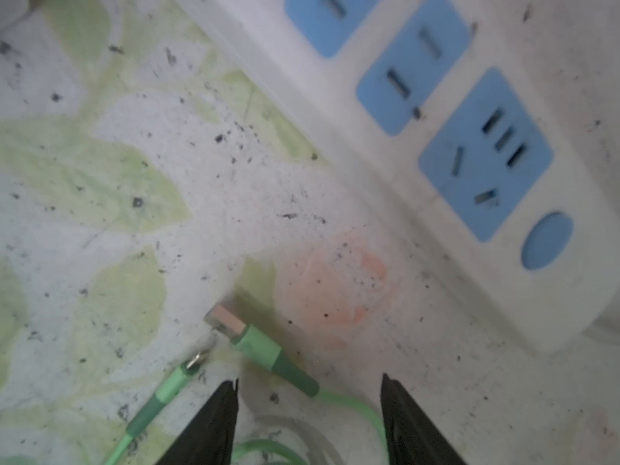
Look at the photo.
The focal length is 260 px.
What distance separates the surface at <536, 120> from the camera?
8.1 centimetres.
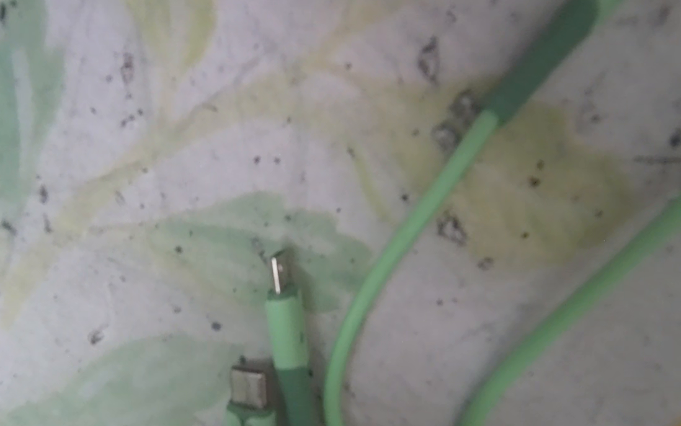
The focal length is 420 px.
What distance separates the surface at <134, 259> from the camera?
7.5 centimetres.
